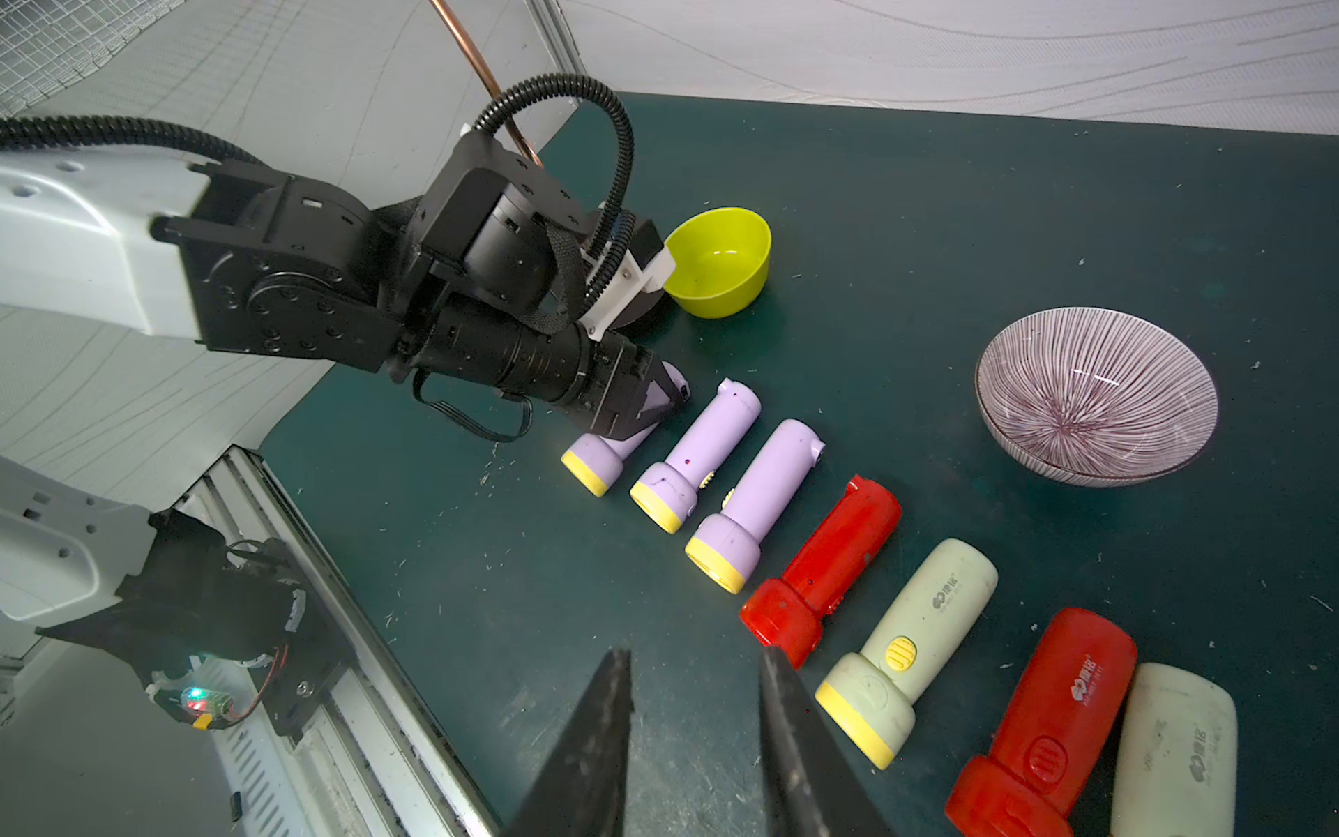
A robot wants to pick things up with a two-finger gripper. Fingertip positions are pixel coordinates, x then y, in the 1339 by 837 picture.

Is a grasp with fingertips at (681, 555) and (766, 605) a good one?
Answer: No

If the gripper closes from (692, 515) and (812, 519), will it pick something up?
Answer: No

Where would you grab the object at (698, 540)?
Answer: [[721, 490], [789, 541]]

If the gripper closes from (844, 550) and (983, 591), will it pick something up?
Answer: No

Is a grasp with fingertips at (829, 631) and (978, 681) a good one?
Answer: Yes

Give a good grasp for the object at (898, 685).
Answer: [[868, 607], [960, 685]]

